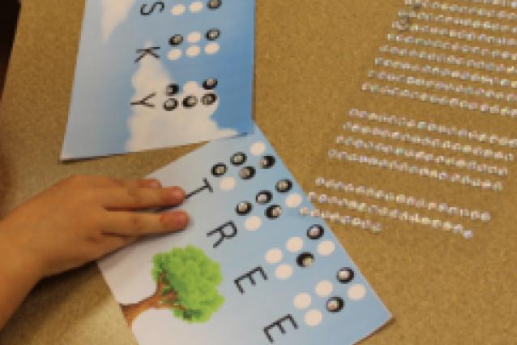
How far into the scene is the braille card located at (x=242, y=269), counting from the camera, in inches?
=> 27.2 in.
